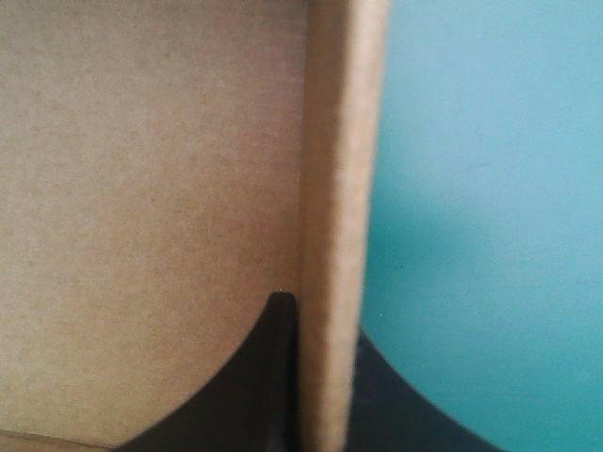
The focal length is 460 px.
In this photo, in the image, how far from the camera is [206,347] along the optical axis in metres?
0.159

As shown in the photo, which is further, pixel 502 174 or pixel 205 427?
pixel 502 174

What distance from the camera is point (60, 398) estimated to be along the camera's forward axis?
0.166 meters

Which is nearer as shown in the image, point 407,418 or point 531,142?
point 407,418

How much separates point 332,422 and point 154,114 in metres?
0.109

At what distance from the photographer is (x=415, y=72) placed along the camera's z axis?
145 millimetres

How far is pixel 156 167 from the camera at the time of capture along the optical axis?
15.0 centimetres

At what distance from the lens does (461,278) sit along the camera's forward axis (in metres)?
0.156

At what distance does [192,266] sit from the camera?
15.5 cm

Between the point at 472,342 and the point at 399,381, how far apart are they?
0.091m

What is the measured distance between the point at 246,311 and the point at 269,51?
0.084 m

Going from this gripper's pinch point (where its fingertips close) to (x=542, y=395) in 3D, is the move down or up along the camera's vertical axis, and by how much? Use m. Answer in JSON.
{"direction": "down", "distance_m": 0.033}

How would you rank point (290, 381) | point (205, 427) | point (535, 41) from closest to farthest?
point (205, 427)
point (290, 381)
point (535, 41)

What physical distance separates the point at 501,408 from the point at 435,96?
0.109 meters

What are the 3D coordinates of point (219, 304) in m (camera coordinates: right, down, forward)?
(-0.027, 0.034, 0.156)

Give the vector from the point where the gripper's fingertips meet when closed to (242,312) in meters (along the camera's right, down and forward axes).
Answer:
(-0.021, 0.004, 0.034)

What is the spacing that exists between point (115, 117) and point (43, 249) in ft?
0.167

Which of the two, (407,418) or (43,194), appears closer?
(407,418)

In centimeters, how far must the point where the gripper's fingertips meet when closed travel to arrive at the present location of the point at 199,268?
4.9

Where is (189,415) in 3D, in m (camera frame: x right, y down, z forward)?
(-0.016, 0.031, 0.068)

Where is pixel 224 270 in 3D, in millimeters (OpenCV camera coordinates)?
(-25, 22, 154)

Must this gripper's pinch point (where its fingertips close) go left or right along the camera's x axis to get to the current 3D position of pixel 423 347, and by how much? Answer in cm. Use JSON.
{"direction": "right", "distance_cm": 4.1}

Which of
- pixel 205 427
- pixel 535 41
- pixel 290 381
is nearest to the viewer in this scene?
pixel 205 427

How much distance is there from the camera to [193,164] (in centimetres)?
14.9

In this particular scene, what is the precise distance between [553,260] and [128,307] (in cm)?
14.1

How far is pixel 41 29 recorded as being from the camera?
0.142 meters

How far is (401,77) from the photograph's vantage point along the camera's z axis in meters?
0.146
